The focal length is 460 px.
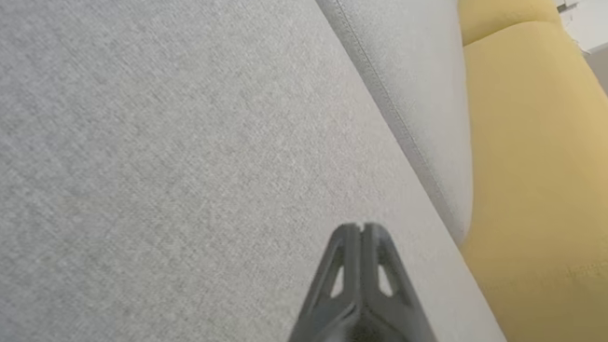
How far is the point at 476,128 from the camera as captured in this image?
45.00 inches

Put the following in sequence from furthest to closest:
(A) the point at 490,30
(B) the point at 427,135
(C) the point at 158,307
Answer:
(A) the point at 490,30 → (B) the point at 427,135 → (C) the point at 158,307

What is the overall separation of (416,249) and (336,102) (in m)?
0.145

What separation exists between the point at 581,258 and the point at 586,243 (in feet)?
0.094

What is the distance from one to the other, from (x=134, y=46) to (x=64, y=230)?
3.38 inches

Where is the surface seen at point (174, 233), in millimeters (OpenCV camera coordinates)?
(-50, 25, 185)

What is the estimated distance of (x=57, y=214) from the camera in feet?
0.503

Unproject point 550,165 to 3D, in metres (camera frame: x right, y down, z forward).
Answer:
(0.509, -0.013, 0.891)

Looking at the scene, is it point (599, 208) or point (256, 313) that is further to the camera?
point (599, 208)

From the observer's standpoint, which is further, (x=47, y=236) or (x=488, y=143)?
(x=488, y=143)

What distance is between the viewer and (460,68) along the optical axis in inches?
43.50

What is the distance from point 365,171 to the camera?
34.7cm

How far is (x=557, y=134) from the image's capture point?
95.6 cm

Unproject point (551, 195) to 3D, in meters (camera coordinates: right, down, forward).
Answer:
(0.476, 0.045, 0.826)

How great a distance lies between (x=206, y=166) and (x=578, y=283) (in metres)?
0.722

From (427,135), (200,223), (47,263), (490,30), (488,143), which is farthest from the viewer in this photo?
(490,30)

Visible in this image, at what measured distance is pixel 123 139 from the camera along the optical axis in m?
0.181

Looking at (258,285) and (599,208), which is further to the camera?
(599,208)

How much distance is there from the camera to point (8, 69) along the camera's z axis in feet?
0.511

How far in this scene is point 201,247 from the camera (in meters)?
0.193

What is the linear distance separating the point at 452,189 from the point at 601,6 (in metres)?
1.832

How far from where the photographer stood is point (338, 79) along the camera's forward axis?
0.380 m

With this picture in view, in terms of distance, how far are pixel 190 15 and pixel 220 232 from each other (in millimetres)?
112
